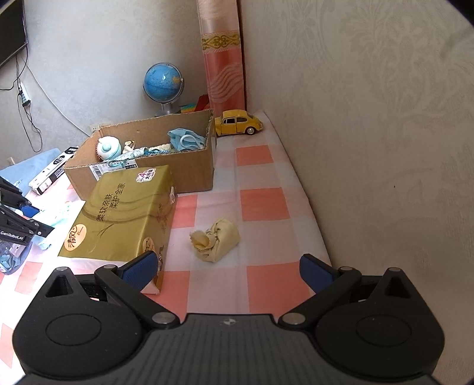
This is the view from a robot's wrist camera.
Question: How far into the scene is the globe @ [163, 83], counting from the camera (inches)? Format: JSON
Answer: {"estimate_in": 35.9}

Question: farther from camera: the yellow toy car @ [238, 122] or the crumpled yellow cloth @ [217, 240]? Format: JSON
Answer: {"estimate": "yellow toy car"}

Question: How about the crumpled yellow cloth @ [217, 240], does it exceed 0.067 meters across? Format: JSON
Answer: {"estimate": false}

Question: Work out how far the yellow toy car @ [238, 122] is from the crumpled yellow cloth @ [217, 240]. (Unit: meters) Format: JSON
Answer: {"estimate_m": 0.269}

